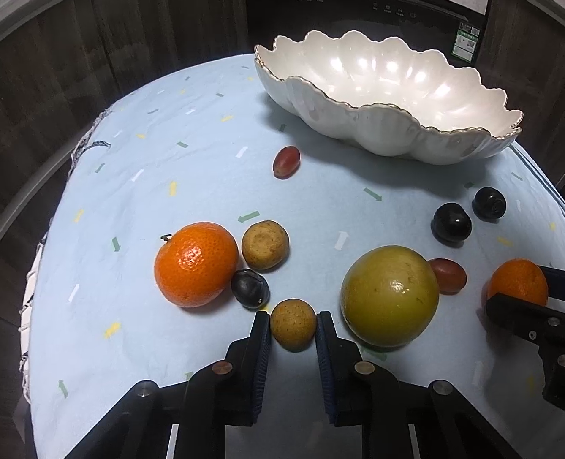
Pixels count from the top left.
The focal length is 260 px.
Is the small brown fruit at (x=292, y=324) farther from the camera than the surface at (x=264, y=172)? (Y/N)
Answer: N
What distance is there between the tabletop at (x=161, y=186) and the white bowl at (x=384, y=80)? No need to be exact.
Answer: 308 mm
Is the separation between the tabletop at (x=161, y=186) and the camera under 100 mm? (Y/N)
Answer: N
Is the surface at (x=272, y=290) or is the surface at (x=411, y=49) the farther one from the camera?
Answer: the surface at (x=411, y=49)
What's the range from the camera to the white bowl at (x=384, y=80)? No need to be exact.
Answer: 291 mm
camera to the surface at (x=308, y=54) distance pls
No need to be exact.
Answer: 278 mm
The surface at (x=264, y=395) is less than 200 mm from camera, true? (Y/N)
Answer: Y
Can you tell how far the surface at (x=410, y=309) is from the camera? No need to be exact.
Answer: 90 mm
